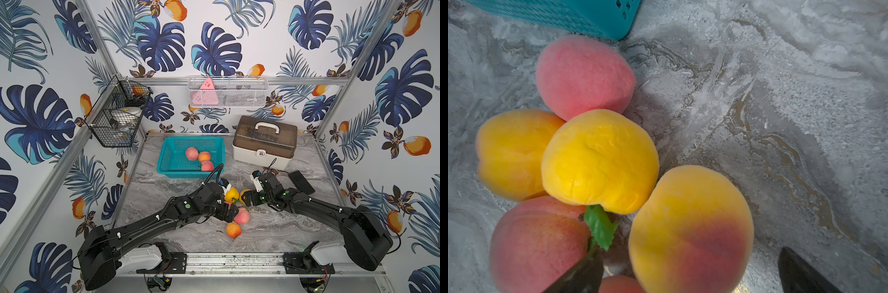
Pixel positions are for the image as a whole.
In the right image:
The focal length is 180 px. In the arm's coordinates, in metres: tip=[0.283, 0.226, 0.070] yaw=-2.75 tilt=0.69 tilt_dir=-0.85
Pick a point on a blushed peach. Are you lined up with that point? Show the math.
Blushed peach: pixel (690, 238)
Where the gripper would land if lowered straight down: (693, 258)
Offset right in the image: about 0.001 m
Offset up in the image: about 0.012 m
Image right, in the arm's axes = (cos(yaw), sin(yaw)) = (cos(-2.75), sin(-2.75)) = (-0.924, -0.382)
Image up, in the arm's axes = (-sin(yaw), cos(yaw)) = (0.382, -0.924)
Move = offset right * image right + offset up * image up = 0.001 * (-0.924, -0.382) + 0.012 * (0.382, -0.924) = (0.004, -0.011) m
Goal = tip + move = (0.283, 0.226) + (0.004, -0.011) = (0.287, 0.215) m
Distance to move = sqrt(0.004^2 + (-0.011)^2) = 0.012 m
Lined up (within 0.02 m)? 0.012 < 0.02, so yes
